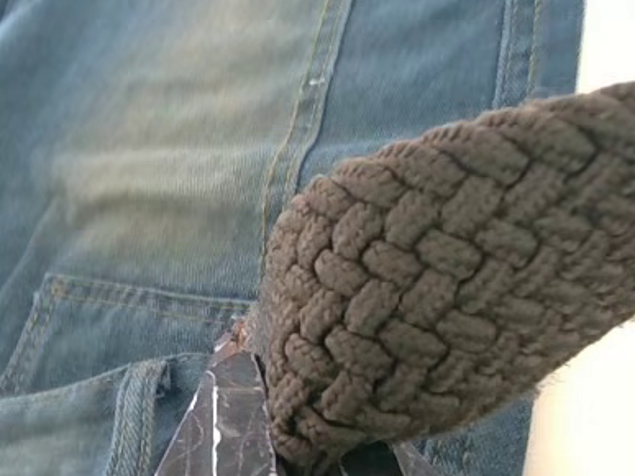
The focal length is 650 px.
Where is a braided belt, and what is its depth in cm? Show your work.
Location: (481, 286)
Opposite edges: (473, 118), (550, 371)
Size in the image = sqrt((550 - 473)**2 + (371 - 118)**2) = 264 px
Physical size ~ 2.8 cm
Distance = focal length * physical size / size in the image = 650 * 2.8 / 264 = 6.9 cm
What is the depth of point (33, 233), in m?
0.254
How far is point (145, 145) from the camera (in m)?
0.256
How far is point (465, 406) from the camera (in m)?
0.067
